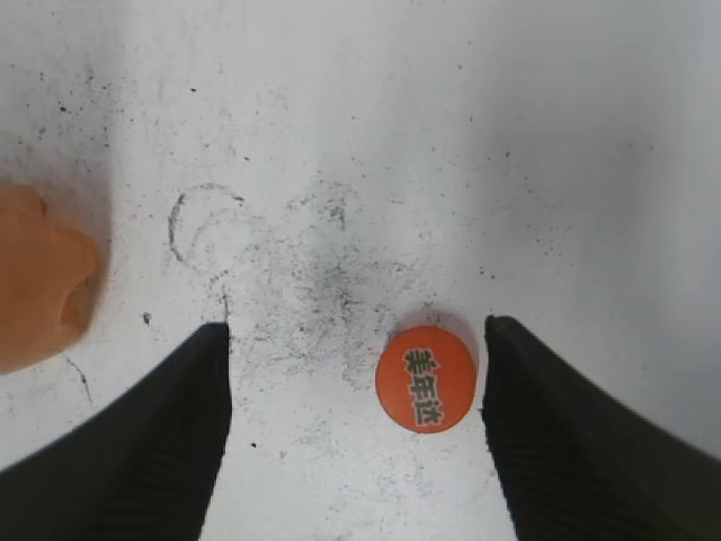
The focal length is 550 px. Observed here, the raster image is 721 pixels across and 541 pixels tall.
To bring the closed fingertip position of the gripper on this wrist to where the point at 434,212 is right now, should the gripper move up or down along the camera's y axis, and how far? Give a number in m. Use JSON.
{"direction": "up", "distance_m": 0.036}

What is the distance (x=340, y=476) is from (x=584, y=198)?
11.3 cm

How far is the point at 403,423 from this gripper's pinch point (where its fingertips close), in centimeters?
4.7

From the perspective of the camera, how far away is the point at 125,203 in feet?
0.611

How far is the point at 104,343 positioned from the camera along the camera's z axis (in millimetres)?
193

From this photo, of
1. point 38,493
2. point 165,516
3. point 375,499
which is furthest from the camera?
point 375,499

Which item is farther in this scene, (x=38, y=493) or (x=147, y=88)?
(x=147, y=88)

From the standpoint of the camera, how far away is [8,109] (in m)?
0.193

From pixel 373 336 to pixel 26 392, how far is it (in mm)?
130

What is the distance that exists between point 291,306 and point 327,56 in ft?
0.255

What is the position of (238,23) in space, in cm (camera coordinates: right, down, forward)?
(-3.9, -7.0, 17.2)

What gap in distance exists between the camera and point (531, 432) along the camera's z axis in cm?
9.2

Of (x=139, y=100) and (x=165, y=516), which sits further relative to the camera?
(x=139, y=100)

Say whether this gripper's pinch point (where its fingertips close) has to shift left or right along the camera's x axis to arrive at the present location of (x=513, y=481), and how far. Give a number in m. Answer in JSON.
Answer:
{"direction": "right", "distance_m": 0.029}

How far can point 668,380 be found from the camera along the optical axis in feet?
0.504

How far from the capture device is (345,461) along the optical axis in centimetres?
17.7

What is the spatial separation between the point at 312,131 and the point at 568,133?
0.074 metres

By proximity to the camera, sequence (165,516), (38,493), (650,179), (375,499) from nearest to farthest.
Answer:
(38,493) < (165,516) < (650,179) < (375,499)

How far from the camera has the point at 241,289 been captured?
0.180m

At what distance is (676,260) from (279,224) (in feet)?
0.375

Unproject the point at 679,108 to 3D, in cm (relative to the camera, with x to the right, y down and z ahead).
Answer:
(8.4, -3.7, 14.7)

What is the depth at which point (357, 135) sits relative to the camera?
16.7 cm

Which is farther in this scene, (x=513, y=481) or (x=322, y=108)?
(x=322, y=108)

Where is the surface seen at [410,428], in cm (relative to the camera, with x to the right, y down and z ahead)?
(1.4, 5.1, 15.8)

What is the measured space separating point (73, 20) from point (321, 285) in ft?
0.396

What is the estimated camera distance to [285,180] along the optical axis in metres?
0.174

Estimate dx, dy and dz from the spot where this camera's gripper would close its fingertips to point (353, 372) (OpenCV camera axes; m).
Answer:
(-0.002, 0.013, 0.053)
